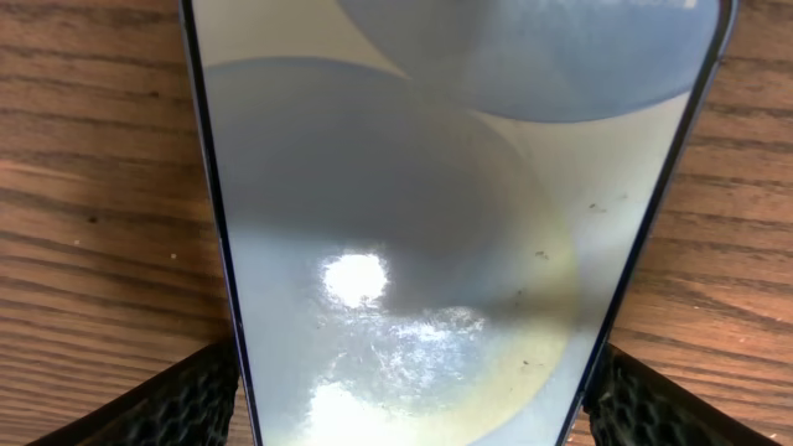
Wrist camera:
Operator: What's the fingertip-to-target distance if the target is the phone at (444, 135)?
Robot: 57 mm
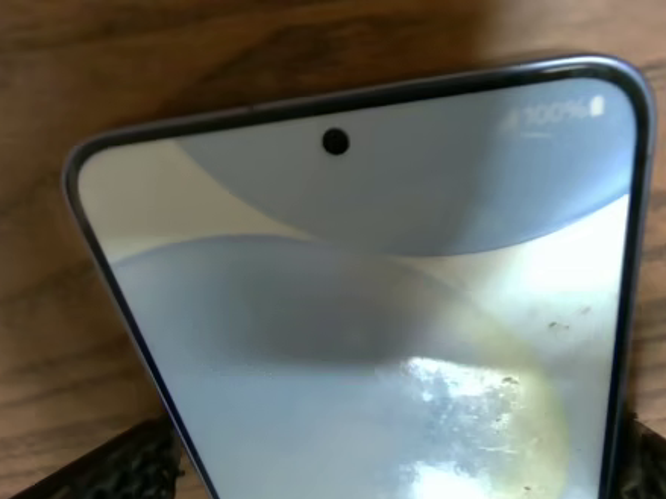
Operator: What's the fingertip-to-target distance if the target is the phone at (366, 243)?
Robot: 45 mm
